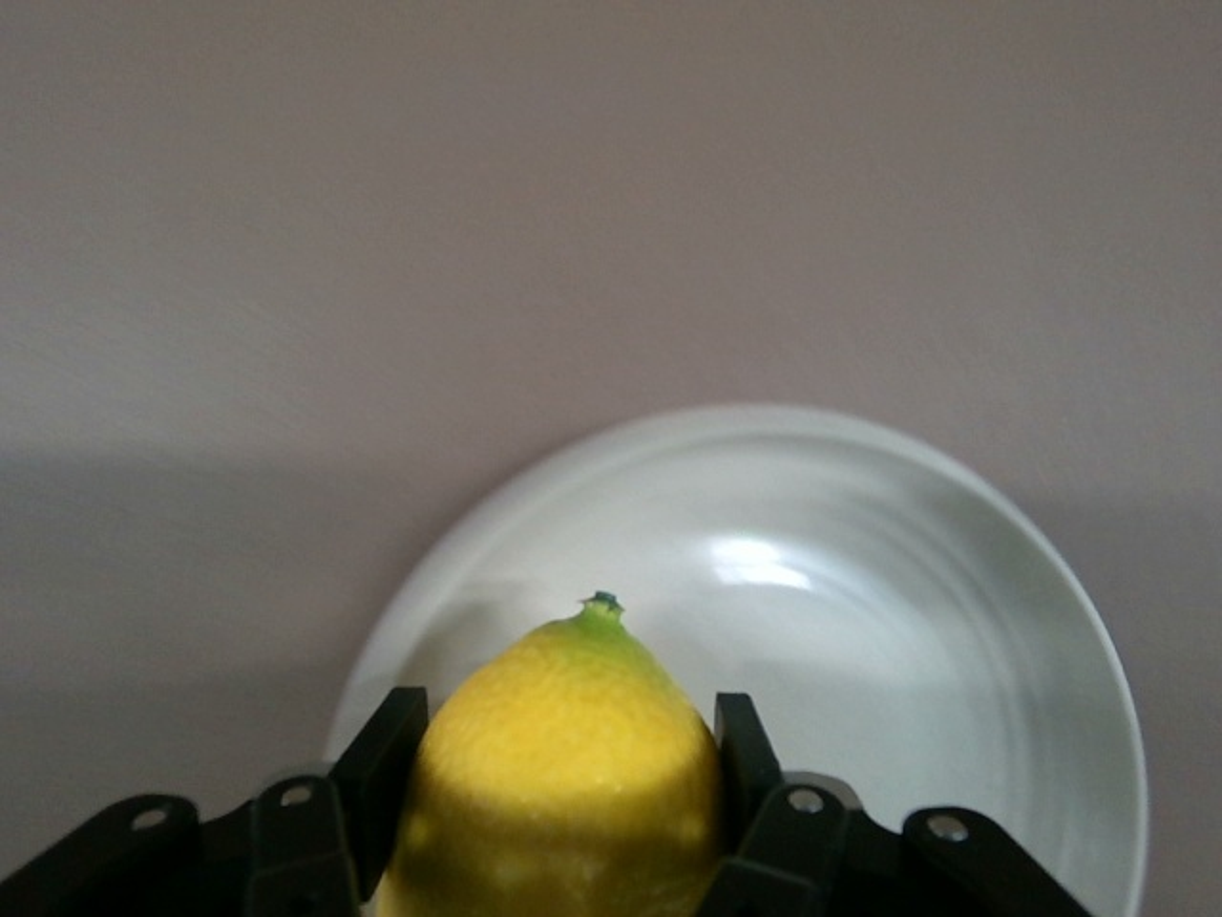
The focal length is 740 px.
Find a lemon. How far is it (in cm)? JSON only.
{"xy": [564, 776], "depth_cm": 11.8}
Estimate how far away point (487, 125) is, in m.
0.188
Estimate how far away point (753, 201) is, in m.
0.197
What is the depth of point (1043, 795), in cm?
19.1
